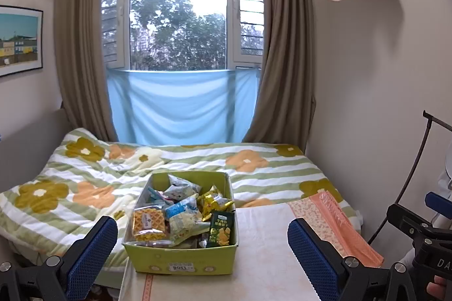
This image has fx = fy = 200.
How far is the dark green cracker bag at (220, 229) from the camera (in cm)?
46.4
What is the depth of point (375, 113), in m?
0.822
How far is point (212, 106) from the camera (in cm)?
173.8
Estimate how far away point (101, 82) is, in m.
1.539
